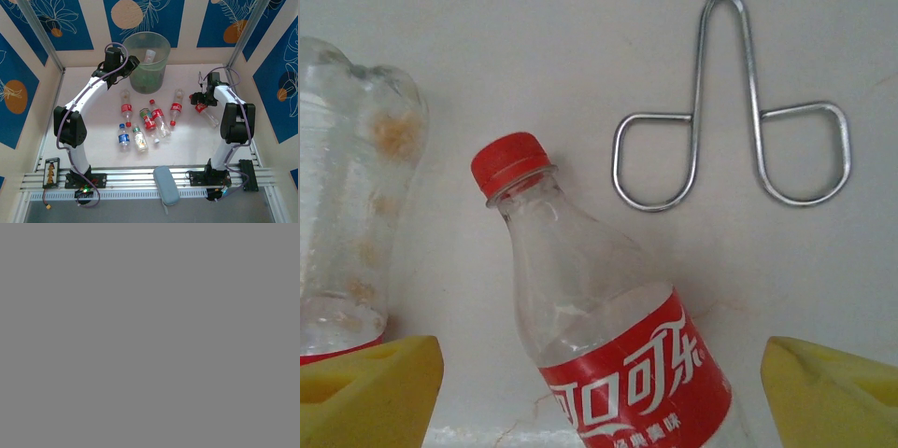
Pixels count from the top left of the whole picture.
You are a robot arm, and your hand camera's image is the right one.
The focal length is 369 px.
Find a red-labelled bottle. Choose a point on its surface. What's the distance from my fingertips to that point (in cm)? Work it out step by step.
Where the fingertips would meet: at (602, 355), depth ≈ 9.4 cm
Red-labelled bottle: at (608, 318), depth ≈ 12.2 cm
Forward = object depth - fingertip depth = 12.2 - 9.4 = 2.8 cm
Right of the fingertips ≈ 0.2 cm
Down from the fingertips ≈ -0.2 cm
Total distance = sqrt(forward^2 + right^2 + down^2) = sqrt(2.8^2 + 0.2^2 + (-0.2)^2) = 2.8 cm
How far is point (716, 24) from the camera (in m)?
0.17
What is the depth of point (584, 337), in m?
0.12
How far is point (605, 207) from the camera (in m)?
0.18
